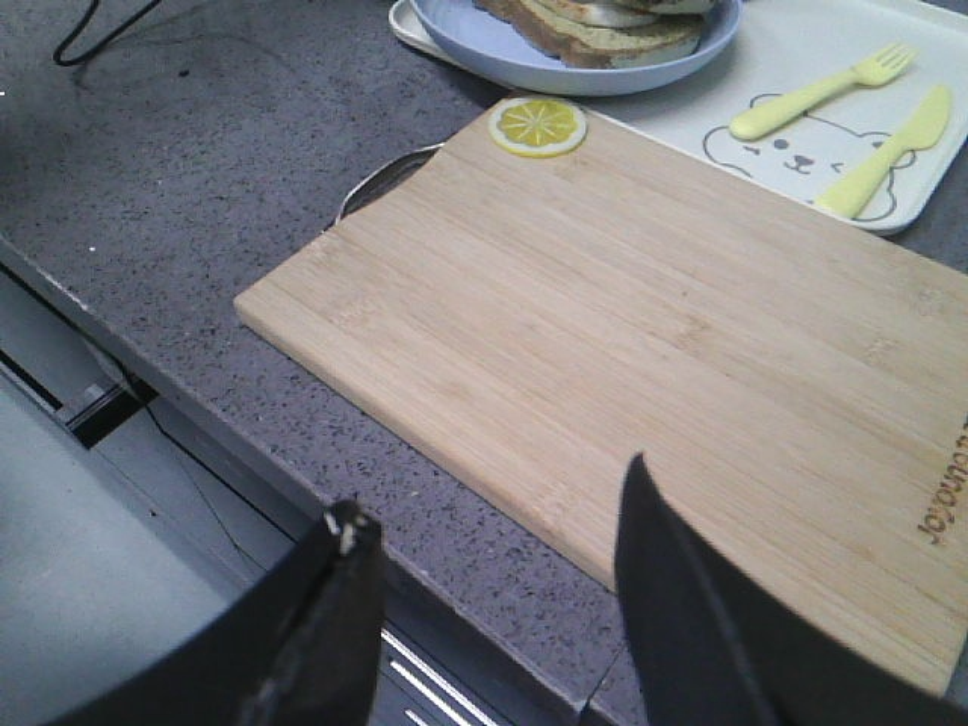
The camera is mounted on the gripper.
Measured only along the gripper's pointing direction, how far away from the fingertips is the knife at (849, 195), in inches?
Roughly 13 inches ahead of the tips.
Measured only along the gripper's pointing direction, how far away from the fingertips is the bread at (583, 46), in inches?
Roughly 16 inches ahead of the tips.
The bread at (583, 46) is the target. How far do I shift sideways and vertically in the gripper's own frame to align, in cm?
You'd move 6 centimeters right and 8 centimeters up.
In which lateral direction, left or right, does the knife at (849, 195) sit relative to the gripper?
The knife at (849, 195)? right.
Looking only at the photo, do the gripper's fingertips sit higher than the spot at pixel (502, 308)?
No.
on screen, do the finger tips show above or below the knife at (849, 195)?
In the image, the finger tips are below the knife at (849, 195).
